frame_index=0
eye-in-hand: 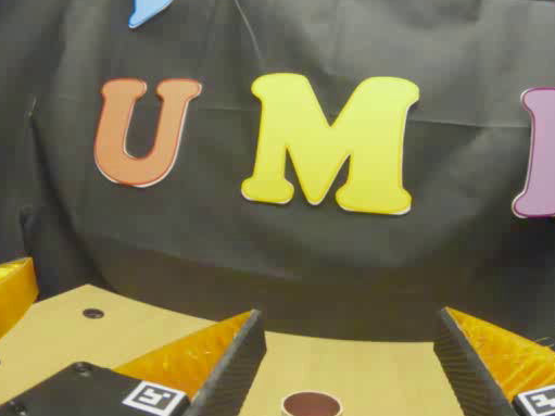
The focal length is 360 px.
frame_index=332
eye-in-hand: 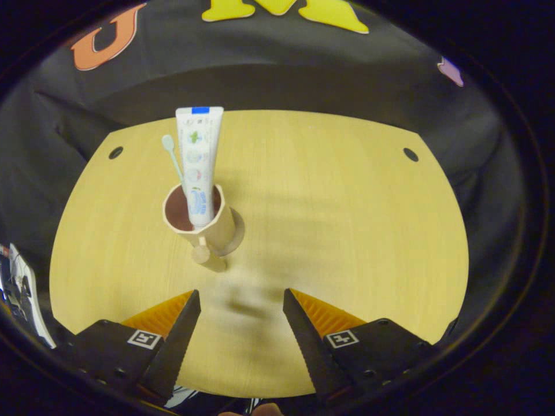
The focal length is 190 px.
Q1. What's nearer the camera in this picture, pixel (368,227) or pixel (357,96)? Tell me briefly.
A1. Pixel (368,227), I think.

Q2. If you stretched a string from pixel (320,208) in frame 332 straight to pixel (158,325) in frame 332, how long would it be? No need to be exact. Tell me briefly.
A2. roughly 31 centimeters

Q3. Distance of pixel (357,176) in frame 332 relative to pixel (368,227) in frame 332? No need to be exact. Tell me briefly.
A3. About 13 centimeters apart.

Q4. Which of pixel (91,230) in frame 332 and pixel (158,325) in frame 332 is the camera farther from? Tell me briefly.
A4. Pixel (91,230) in frame 332 is further.

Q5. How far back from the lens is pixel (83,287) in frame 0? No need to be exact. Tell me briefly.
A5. About 88 centimeters.

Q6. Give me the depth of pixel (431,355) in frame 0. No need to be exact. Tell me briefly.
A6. The depth is 64 centimeters.

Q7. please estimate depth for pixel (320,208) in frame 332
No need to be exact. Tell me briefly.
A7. It's 33 centimeters away.

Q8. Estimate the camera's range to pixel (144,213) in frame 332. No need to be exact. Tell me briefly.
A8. About 30 centimeters.

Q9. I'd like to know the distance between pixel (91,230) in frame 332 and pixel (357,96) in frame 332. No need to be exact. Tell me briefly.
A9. About 78 centimeters, straight-line.

